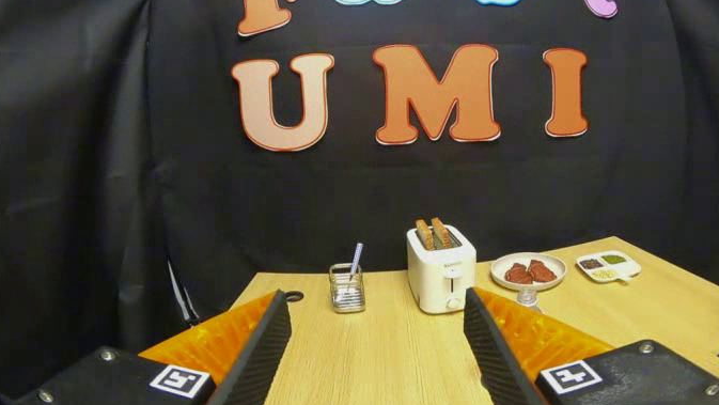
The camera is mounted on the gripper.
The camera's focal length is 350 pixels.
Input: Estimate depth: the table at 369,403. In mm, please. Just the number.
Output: 440
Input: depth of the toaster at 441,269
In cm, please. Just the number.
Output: 64.9
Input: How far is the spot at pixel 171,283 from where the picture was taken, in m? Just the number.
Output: 0.937
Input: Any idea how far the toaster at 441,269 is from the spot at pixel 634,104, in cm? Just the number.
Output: 96.5
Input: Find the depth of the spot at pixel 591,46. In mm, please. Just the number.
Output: 849
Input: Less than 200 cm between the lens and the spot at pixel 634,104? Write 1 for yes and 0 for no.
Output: 1
